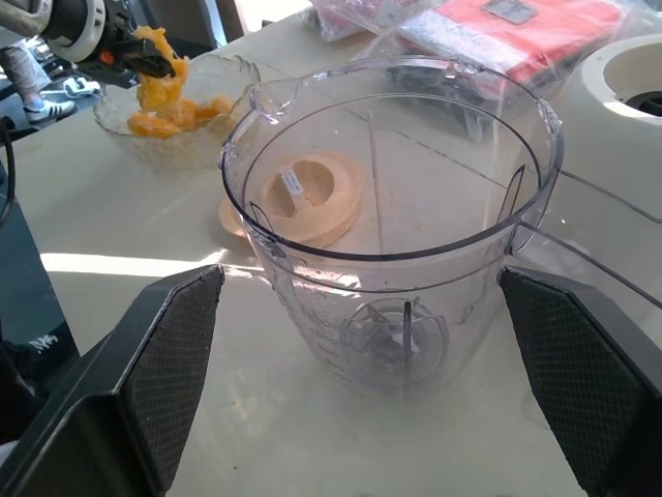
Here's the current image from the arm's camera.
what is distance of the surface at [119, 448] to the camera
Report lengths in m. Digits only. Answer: 0.058
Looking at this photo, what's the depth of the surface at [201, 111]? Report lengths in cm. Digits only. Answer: 47.9
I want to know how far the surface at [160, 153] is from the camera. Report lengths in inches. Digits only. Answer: 16.8
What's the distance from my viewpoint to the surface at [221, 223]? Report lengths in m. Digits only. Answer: 0.401
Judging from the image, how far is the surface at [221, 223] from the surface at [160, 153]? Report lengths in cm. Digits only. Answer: 10.4
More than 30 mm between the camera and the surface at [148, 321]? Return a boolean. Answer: True
